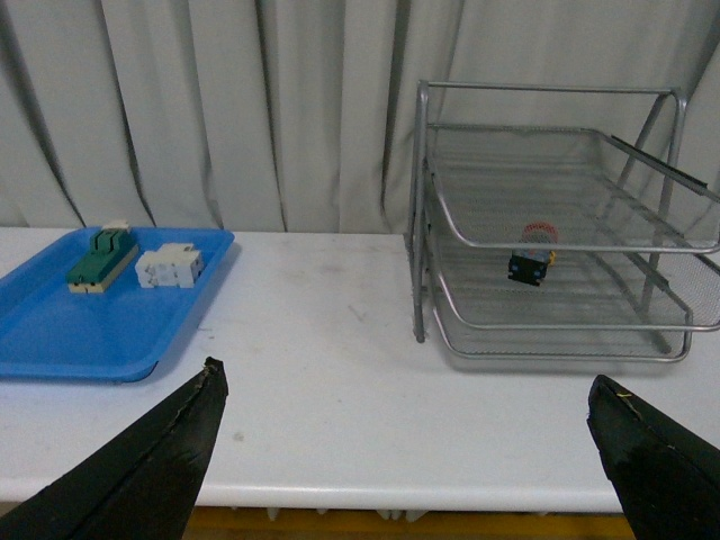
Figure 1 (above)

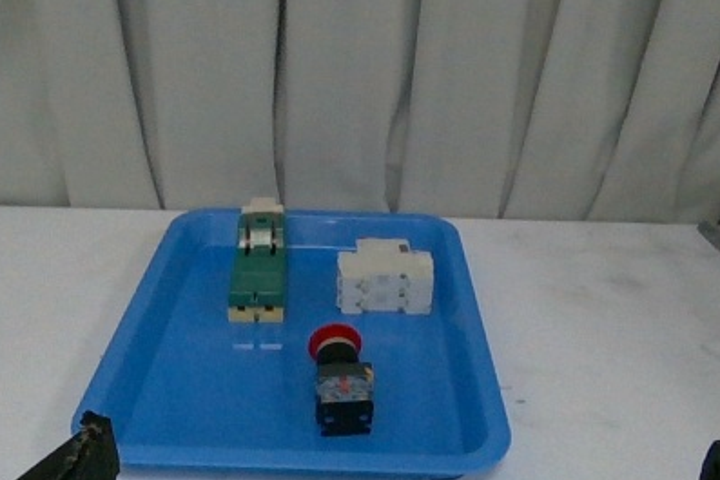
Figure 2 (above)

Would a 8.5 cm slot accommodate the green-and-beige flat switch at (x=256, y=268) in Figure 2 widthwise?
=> yes
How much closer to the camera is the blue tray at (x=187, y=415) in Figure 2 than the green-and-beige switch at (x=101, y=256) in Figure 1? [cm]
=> 13.1 cm
